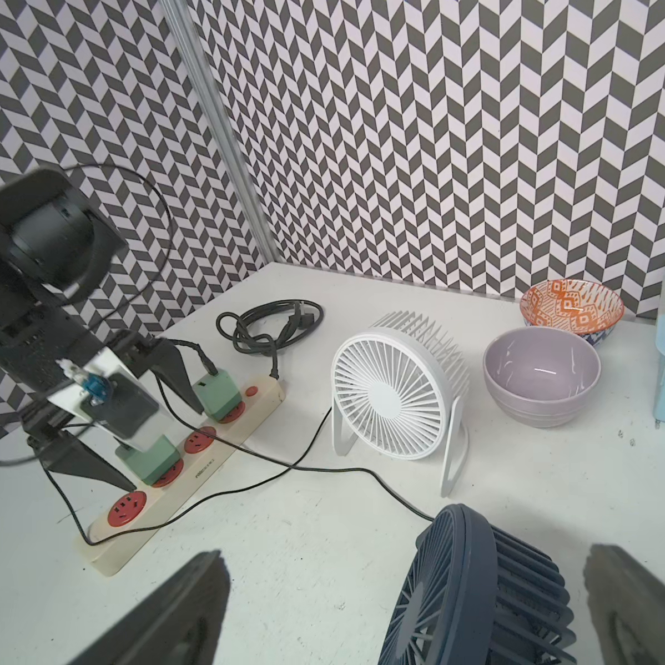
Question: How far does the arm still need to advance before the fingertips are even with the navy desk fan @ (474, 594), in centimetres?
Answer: 4.0 cm

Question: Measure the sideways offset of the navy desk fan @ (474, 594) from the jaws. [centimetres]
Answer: 4.0 cm right

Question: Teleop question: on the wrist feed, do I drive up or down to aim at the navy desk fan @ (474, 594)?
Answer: down

